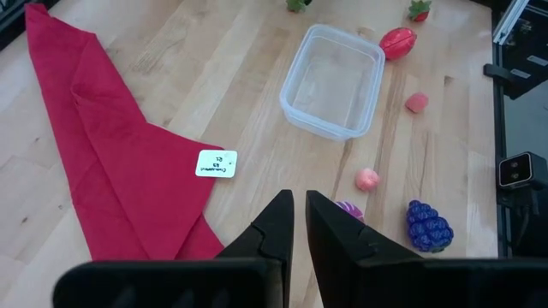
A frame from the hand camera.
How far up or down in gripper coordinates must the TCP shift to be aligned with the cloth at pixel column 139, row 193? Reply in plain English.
It's 9.2 cm down in the gripper's frame.
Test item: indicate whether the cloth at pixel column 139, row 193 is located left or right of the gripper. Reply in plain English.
Easy: left.
